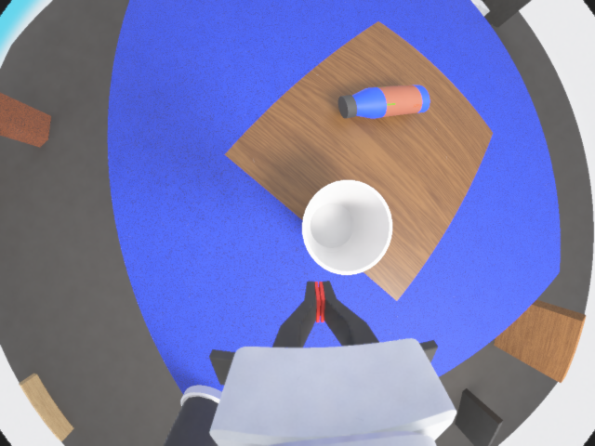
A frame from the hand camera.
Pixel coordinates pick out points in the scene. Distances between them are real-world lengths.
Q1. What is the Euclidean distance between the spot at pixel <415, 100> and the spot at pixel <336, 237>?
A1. About 22 cm

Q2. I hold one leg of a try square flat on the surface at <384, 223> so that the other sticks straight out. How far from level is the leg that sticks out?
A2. About 11°

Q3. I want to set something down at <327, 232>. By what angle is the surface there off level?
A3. About 0°

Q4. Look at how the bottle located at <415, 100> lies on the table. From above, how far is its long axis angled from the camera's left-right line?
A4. About 17°

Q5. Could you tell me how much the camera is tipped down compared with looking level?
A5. About 86°

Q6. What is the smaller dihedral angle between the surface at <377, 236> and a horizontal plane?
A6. About 80°

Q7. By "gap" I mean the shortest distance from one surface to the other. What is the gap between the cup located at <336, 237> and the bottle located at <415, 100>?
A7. About 10 cm

